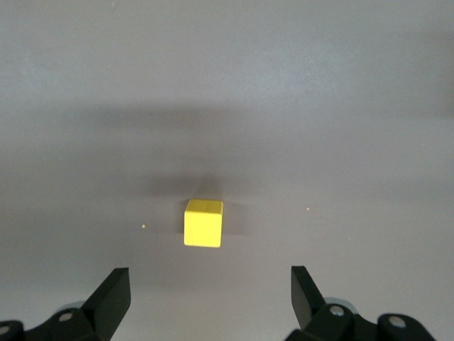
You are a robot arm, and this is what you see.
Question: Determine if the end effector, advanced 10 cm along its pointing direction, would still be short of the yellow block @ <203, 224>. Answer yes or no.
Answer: yes

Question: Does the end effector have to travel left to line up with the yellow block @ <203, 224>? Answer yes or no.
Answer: yes

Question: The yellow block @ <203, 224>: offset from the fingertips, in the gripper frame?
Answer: left by 2.0 cm, down by 3.3 cm, forward by 19.7 cm

